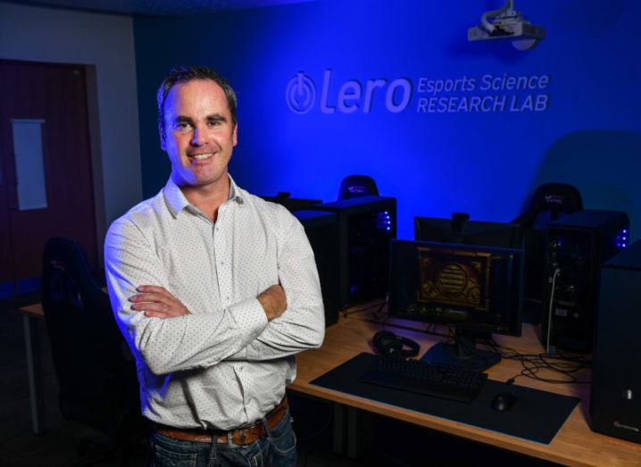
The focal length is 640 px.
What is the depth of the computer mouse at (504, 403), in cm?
207.0
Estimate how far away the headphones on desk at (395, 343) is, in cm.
258.0
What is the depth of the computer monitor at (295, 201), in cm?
355.1
